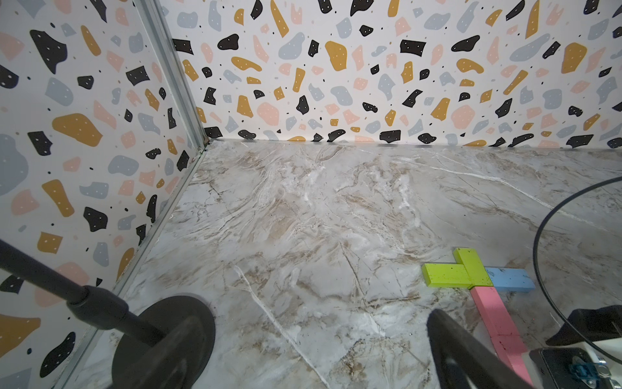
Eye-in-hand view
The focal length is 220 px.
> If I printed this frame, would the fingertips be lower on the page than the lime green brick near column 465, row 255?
yes
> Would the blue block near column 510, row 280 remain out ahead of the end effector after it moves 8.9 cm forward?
yes
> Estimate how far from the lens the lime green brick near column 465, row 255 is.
34.1 cm
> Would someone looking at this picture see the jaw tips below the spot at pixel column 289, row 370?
no
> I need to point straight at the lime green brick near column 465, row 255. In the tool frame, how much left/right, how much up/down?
right 24.8 cm, down 13.5 cm
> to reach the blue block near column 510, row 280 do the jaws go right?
yes
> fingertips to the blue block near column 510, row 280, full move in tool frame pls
right 29.7 cm, down 14.9 cm, forward 17.3 cm
